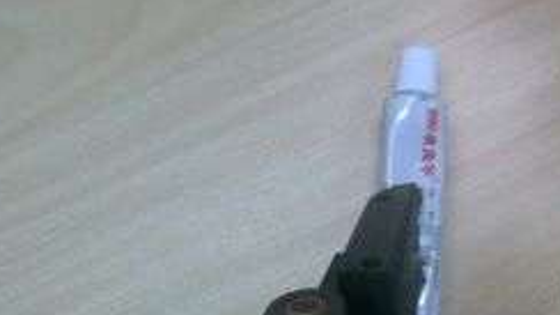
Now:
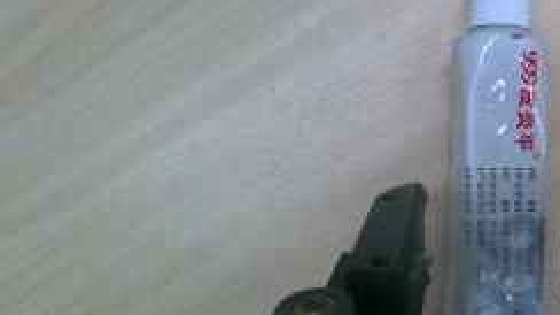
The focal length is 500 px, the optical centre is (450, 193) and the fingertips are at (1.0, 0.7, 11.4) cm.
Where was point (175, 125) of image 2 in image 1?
[171, 151]
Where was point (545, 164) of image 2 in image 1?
[442, 189]
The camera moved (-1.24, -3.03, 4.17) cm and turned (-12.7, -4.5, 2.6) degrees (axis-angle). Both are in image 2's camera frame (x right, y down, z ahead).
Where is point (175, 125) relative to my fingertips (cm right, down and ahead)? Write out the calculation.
Match in image 1: (171, 151)
Lens distortion: small
Corrected for the turn = (171, 151) rotated by (12.7, 4.5, -2.6) degrees = (206, 52)
Disparity in y = 52 − 125 = -73 px
Pixels from centre = 52 − 193 = -141 px
Depth = (focal length × move down − pixels from centre × move ahead) / disparity = (500 × (-3.03) − (-141) × 4.17) / (-73) = (-1515 − (-587.97)) / (-73) = -927.03 / (-73) = 12.7 cm
Right of the camera = (x − centre x) × depth / focal length = (175 − 450) × 12.7 / 500 = -7.0 cm
Down from the camera = (y − centre y) × depth / focal length = (125 − 193) × 12.7 / 500 = -1.7 cm
From the fingertips = (right, down, depth) − fingertips = (-7.0, -1.7, 12.7) − (1.0, 0.7, 11.4) = (-8.0, -2.4, 1.3) cm
If I closed now, would that point be between the fingertips? no
